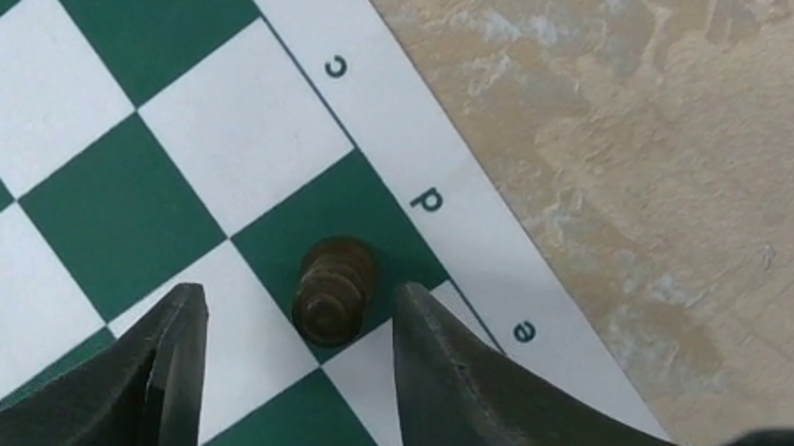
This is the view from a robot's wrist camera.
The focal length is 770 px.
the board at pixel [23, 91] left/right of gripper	left
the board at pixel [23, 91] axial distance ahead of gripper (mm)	56
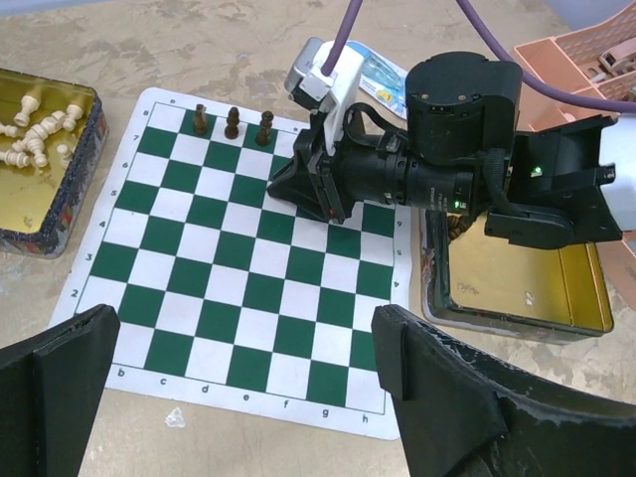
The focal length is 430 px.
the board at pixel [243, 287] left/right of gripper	left
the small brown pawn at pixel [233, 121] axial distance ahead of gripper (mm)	333
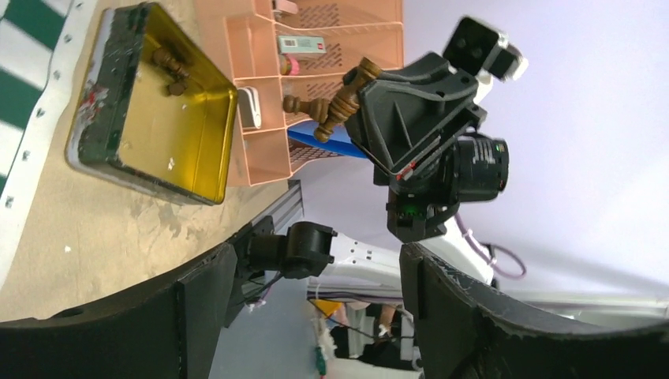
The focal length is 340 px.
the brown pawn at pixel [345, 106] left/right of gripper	right
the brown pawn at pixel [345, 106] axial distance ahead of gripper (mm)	93
